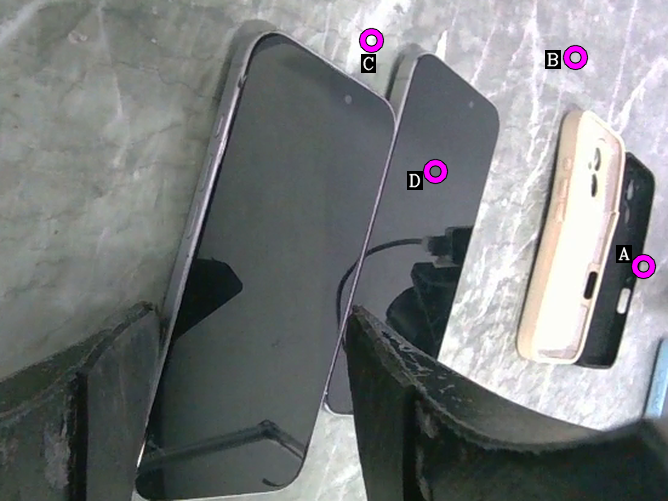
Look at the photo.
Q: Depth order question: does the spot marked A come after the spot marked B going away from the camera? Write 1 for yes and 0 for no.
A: 1
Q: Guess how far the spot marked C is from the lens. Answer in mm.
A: 200 mm.
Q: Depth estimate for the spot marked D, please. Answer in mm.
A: Somewhere near 225 mm.
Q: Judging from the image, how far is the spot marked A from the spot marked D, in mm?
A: 337 mm
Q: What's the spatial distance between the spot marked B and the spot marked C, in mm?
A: About 183 mm.
